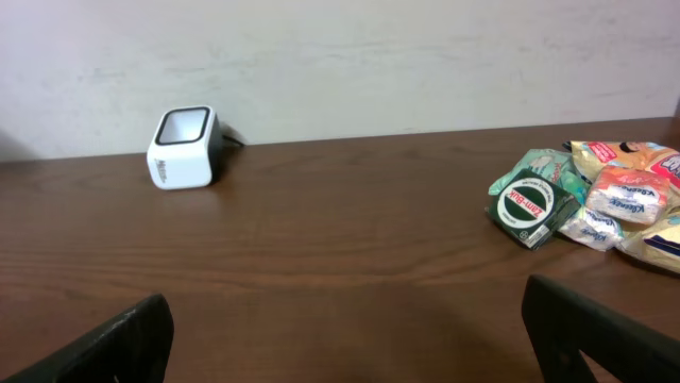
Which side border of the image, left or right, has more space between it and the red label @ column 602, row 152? left
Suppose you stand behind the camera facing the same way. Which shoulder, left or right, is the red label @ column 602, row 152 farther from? left
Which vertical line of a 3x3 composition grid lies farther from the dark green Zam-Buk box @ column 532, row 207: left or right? left
